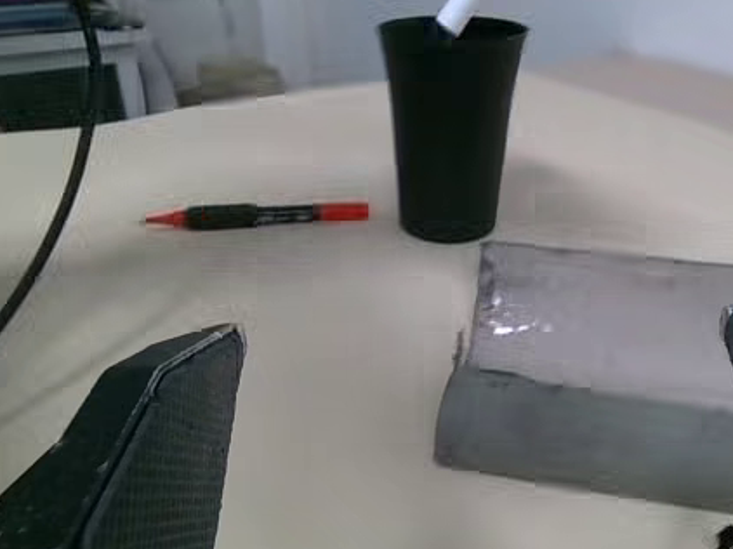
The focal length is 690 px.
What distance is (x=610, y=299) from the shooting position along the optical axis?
29.4 cm

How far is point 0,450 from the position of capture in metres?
0.260

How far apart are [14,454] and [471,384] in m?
0.170

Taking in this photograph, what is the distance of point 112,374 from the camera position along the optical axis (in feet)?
0.254

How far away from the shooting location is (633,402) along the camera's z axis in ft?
0.716

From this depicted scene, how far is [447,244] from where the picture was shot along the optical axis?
1.313ft

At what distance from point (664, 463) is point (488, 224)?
21.1cm

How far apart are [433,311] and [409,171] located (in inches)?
3.74

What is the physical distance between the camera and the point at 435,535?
0.215 meters

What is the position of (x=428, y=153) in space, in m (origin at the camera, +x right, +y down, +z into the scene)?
(0.034, -0.065, 0.374)

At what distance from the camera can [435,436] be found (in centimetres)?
23.6

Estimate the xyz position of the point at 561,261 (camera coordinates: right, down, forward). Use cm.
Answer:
(8.7, -0.6, 29.8)

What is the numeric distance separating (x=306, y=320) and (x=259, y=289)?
0.139 ft

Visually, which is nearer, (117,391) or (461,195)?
(117,391)

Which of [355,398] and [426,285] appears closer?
[355,398]

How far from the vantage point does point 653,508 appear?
220 mm

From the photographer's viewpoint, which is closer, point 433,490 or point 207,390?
point 207,390
